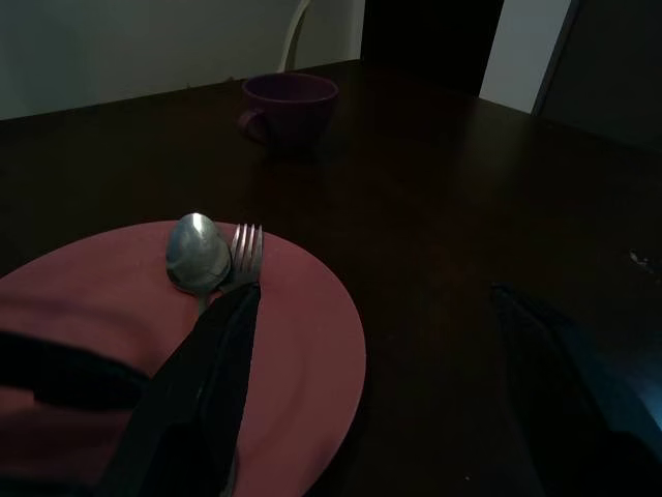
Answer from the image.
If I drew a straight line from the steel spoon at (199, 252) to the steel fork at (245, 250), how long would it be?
36 millimetres
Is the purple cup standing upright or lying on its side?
The purple cup is standing upright.
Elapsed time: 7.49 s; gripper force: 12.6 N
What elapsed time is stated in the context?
7.49 s
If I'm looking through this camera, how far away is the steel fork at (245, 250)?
272 millimetres
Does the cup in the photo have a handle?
Yes, the cup has a handle.
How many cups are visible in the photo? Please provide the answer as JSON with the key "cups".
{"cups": 1}
